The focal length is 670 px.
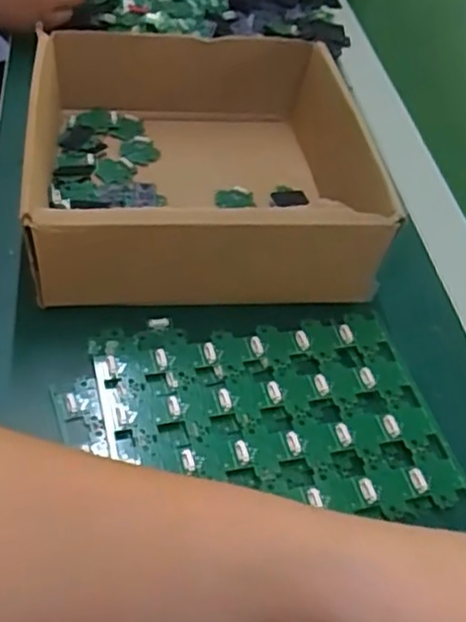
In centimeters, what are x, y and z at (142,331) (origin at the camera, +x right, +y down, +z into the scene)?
(-5.3, 1.2, 39.0)

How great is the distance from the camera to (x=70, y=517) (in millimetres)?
246

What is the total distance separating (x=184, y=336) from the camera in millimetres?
390

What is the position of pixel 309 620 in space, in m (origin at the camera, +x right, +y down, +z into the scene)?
(0.026, 0.105, 0.237)

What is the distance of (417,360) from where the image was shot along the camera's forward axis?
0.411 meters

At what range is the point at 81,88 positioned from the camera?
1.622ft

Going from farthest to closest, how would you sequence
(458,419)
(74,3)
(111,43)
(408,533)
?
(74,3) > (111,43) > (458,419) > (408,533)

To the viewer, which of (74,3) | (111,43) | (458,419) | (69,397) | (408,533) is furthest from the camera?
(74,3)

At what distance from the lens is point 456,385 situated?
405 millimetres

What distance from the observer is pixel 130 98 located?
506 millimetres

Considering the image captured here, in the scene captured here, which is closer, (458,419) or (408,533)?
(408,533)

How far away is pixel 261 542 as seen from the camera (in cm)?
23.9

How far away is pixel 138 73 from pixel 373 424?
302 mm

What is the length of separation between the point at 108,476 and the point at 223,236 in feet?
0.510

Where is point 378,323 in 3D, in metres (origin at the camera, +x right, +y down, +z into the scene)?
(0.087, 0.007, 0.416)

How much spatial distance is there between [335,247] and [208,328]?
85 millimetres

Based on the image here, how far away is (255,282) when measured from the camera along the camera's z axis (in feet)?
1.303

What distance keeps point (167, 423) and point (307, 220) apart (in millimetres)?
131

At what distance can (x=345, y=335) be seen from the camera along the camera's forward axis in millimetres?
405

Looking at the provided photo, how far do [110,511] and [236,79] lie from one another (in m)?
0.362

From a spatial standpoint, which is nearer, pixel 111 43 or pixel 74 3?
pixel 111 43

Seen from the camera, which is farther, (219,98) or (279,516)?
(219,98)

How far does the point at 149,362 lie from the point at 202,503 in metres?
0.134
